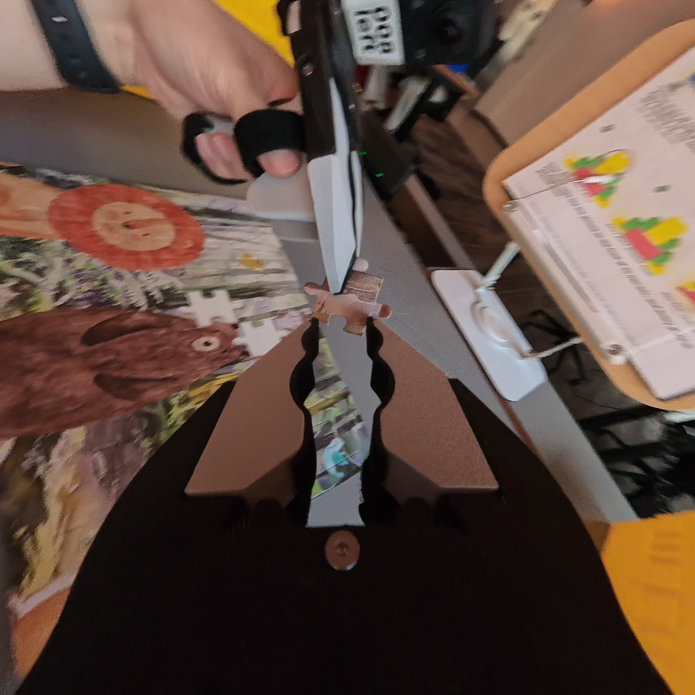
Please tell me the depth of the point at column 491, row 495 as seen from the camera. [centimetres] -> Approximately 6.3 centimetres
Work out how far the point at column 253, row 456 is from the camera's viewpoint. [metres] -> Approximately 0.070 metres
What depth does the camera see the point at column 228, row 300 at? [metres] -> Approximately 0.249 metres
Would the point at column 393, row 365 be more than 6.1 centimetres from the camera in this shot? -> Yes
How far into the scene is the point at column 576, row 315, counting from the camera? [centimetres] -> Approximately 31.3 centimetres
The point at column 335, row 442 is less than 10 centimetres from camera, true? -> No
